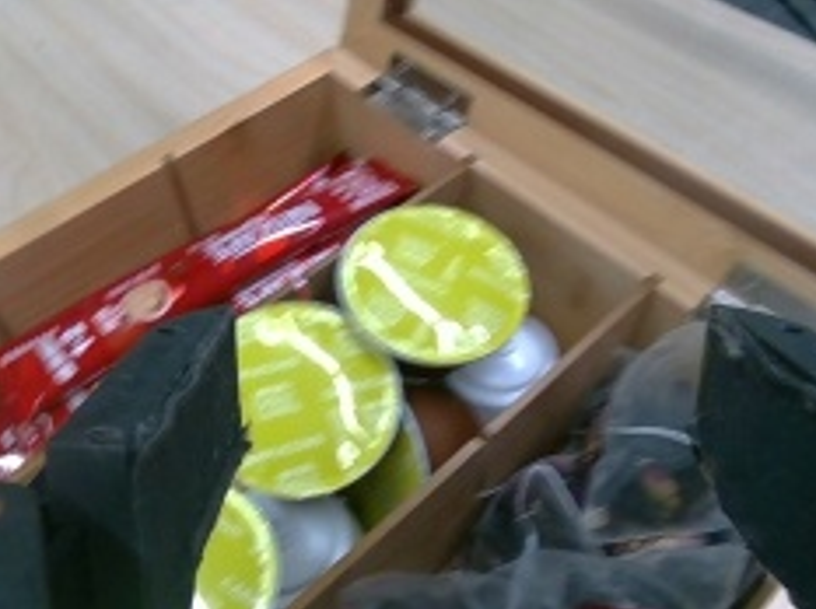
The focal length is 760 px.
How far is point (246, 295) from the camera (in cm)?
23.9
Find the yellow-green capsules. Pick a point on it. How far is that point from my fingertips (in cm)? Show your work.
Where the fingertips would meet: at (461, 348), depth ~ 11.2 cm
Yellow-green capsules: at (432, 285), depth ~ 21.2 cm
Ahead = object depth - fingertip depth = 21.2 - 11.2 = 10.0 cm
Right of the fingertips ~ 0.0 cm
Down from the fingertips ~ -1.2 cm
Distance = sqrt(ahead**2 + right**2 + down**2) = sqrt(10.0**2 + 0.0**2 + (-1.2)**2) = 10.1 cm
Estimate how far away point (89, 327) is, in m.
0.23
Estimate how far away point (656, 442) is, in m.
0.18
